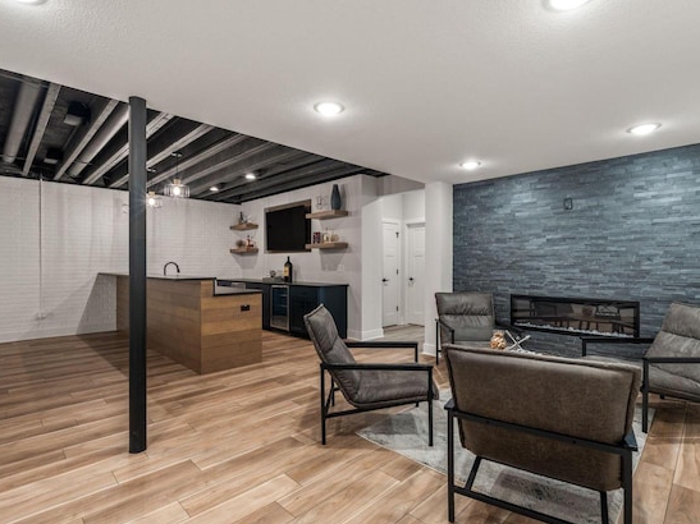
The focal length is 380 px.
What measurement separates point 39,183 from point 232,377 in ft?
16.7

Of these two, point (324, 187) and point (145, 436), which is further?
point (324, 187)

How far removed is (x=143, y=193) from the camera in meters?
2.62

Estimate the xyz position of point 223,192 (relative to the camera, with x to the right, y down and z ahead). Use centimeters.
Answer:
(-261, -144, 779)

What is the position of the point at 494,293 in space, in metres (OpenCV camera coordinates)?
(1.91, 0.41, 4.93)

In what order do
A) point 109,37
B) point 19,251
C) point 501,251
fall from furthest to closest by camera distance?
point 19,251
point 501,251
point 109,37

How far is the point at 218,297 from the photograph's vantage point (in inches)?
176

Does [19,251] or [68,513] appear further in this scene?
[19,251]

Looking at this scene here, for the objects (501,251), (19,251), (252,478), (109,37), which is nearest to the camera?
(109,37)

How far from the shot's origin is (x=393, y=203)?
7.65 metres

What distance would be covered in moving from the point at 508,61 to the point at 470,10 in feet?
1.83

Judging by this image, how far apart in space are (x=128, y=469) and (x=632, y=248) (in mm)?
4771

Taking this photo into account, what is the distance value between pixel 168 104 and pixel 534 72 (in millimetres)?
2425

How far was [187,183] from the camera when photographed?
6781mm

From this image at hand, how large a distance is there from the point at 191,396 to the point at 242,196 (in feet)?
18.6

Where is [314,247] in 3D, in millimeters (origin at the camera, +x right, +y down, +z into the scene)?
(-633, -262, 6681)

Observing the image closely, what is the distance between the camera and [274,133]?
331 cm

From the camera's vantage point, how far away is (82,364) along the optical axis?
4754 mm

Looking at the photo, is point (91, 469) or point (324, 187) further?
point (324, 187)

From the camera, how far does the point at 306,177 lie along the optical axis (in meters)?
6.43

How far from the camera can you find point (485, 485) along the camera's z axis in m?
2.16

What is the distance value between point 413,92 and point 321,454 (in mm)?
2490

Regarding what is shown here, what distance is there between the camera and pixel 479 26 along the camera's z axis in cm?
176
